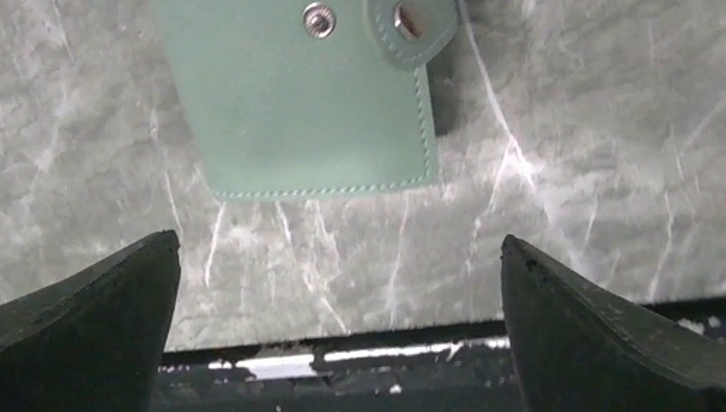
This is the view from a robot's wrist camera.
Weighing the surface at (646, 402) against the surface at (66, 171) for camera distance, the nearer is the surface at (646, 402).
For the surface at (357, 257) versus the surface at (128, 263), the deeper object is the surface at (357, 257).
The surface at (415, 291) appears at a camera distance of 22.2 centimeters.
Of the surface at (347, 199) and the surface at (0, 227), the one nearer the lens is the surface at (347, 199).
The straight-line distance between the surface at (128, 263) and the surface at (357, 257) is 11.1 centimeters.
